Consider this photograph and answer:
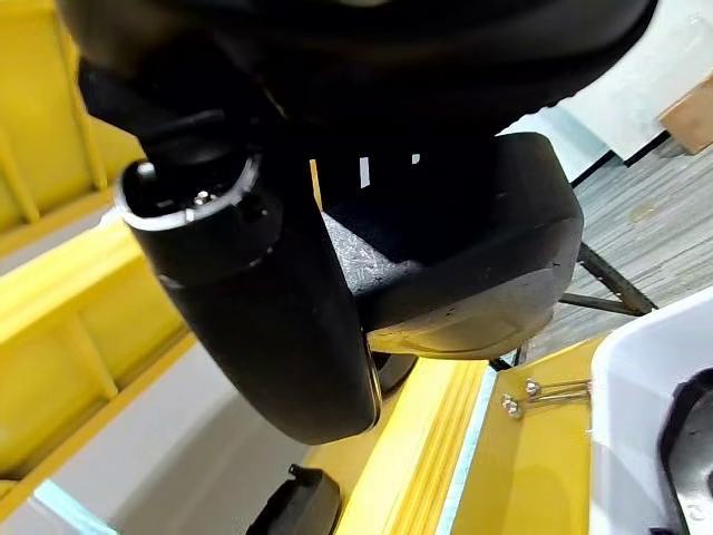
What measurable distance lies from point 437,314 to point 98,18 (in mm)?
82

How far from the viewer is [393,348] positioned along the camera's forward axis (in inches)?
3.87

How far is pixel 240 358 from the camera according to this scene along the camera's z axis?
7.5cm

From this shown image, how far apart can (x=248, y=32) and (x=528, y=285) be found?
0.081 m

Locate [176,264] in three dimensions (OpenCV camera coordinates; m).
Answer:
(-0.032, -0.002, 0.060)

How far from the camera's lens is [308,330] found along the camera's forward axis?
7.4 cm

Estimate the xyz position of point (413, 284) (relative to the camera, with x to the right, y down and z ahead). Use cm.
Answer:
(1.4, 0.2, 8.2)

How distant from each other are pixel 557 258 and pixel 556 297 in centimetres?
1.8

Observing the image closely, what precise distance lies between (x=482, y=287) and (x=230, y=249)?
0.059 meters

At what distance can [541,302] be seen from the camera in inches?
3.80

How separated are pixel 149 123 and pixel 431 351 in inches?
3.53

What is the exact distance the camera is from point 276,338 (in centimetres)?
7.3

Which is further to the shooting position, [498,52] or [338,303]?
[338,303]

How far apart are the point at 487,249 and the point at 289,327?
0.163 feet

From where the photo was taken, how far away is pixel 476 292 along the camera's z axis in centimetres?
8.4

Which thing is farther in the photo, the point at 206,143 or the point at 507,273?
the point at 507,273

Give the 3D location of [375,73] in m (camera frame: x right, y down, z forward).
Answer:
(0.003, -0.033, 0.055)

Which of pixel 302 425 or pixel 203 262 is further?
pixel 302 425

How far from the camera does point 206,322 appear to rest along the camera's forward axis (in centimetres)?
6.8

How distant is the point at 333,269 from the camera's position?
0.076m

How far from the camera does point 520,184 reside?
0.275ft
